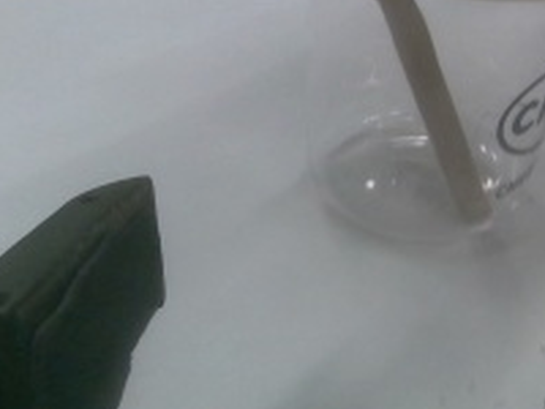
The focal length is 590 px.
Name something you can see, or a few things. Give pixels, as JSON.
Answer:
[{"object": "clear cup", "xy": [448, 129]}]

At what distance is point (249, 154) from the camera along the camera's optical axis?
0.692 feet

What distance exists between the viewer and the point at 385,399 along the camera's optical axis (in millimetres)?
146

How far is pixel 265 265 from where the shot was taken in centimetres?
17.6

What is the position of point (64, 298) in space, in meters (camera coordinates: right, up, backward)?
(-0.023, -0.010, -0.071)

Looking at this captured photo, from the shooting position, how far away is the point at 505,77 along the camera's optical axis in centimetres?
13.4

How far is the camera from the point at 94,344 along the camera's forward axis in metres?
0.077

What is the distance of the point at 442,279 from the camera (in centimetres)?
17.1

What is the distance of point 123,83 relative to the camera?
0.241 m

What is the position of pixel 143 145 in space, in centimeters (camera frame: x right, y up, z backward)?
(-4.4, 2.1, -21.4)

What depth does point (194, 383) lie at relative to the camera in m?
0.151

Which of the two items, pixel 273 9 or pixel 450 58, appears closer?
pixel 450 58

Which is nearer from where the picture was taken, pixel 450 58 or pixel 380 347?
pixel 450 58

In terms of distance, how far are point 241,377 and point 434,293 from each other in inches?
2.32

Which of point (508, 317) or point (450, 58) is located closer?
point (450, 58)

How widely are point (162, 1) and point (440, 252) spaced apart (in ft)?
0.626

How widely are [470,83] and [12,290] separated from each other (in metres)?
0.109
